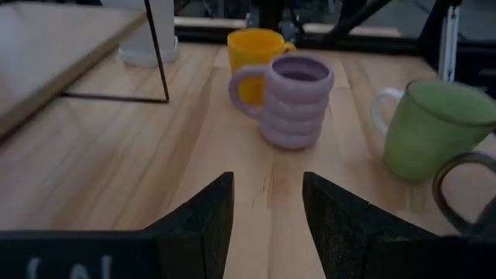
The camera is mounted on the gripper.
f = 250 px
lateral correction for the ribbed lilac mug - right
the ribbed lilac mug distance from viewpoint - 292 mm
